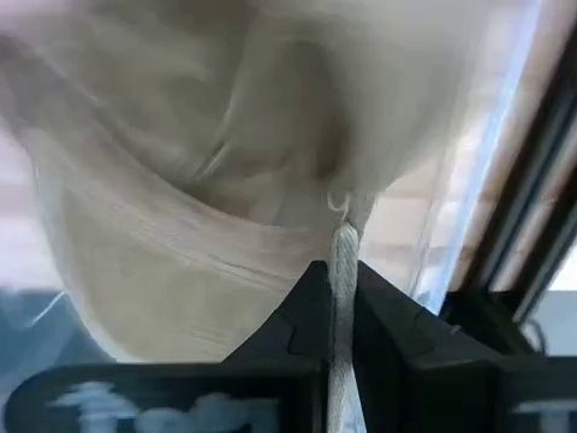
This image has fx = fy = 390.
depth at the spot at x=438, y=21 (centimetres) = 22
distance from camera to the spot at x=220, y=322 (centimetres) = 26
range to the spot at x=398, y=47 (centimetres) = 21
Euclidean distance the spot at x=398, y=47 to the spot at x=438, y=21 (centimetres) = 3
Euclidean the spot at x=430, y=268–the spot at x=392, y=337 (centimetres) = 29
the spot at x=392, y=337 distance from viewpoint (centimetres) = 6
